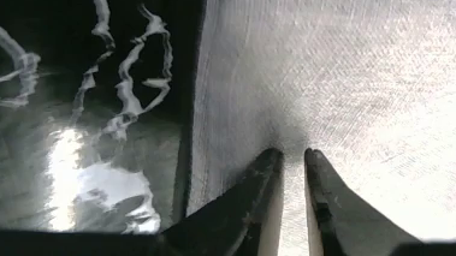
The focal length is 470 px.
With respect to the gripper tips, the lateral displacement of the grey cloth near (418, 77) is 1.7 inches to the right.
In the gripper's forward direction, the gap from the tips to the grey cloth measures 1.0 inches.
